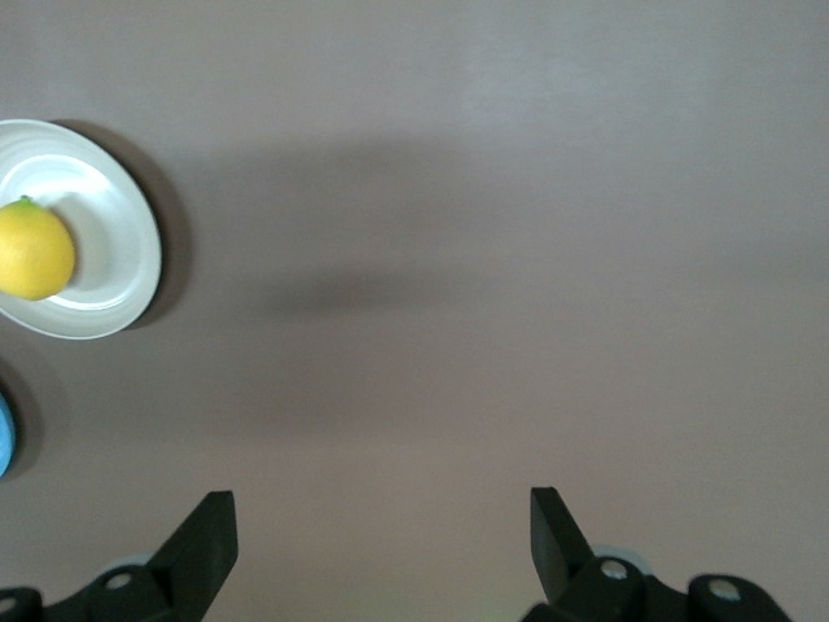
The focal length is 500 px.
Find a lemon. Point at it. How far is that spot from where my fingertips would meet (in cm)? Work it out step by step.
Where the fingertips would meet: at (384, 495), depth ≈ 16.4 cm
Lemon: at (35, 242), depth ≈ 41.9 cm
Ahead = object depth - fingertip depth = 41.9 - 16.4 = 25.5 cm
Right of the fingertips ≈ -31.2 cm
Down from the fingertips ≈ -11.9 cm
Straight-line distance = √(ahead² + right² + down²) = √(25.5² + (-31.2)² + (-11.9)²) = 42.0 cm
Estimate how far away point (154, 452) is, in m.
0.55
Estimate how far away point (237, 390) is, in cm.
51.1
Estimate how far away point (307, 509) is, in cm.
56.0
